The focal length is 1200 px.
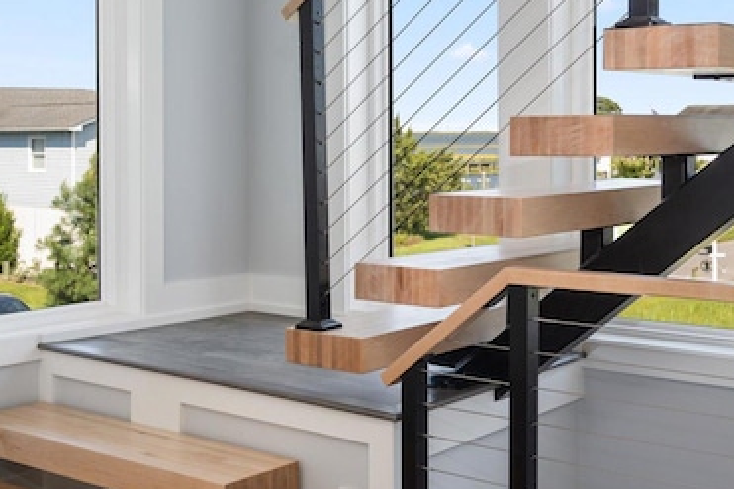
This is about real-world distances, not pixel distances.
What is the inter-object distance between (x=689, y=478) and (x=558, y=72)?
1.33m

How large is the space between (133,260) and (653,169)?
188 cm

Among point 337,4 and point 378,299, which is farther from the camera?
point 337,4

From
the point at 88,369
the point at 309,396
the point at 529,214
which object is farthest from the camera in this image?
the point at 88,369

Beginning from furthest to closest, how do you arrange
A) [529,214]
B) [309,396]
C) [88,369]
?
[88,369] → [309,396] → [529,214]

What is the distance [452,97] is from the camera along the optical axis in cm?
418

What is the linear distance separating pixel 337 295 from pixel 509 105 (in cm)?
103

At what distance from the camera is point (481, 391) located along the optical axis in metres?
3.22

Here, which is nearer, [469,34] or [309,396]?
[309,396]

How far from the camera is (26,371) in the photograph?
13.5 ft

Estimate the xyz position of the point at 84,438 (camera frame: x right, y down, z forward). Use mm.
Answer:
(-832, 571, 3617)

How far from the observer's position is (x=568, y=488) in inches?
153

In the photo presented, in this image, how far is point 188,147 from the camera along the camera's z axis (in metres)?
4.56

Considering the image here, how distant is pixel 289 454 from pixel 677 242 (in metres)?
1.24

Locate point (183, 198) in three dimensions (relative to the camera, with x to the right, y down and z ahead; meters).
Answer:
(-0.69, -0.17, 4.55)

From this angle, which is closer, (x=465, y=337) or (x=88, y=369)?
(x=465, y=337)

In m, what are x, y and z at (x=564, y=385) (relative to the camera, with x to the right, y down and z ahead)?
(0.62, 0.44, 3.75)

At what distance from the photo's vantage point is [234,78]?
4714 millimetres

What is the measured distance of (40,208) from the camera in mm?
4258

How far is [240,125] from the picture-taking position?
187 inches

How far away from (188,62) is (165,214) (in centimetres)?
58

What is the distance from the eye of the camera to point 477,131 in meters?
4.10

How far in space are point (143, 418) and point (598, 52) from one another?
72.8 inches
